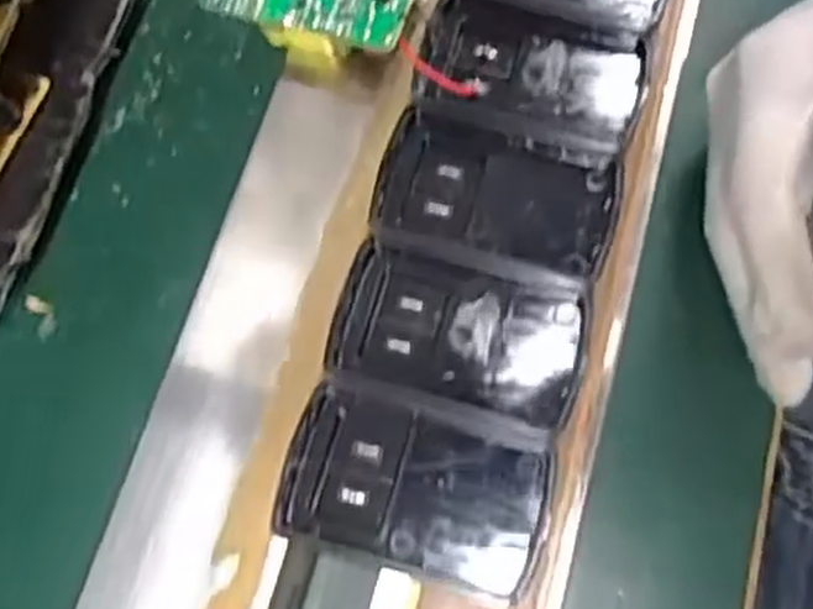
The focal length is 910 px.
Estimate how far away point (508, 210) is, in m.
0.266
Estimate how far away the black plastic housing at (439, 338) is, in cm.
25.9
